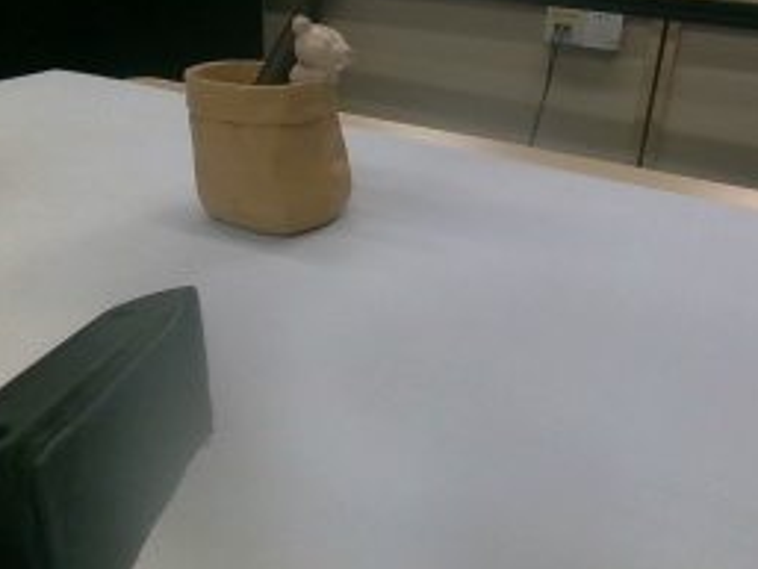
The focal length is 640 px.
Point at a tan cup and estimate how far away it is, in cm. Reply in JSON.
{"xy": [266, 140], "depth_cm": 31.7}
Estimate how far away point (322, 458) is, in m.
0.204
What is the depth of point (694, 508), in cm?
19.3
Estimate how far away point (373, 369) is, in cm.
24.4
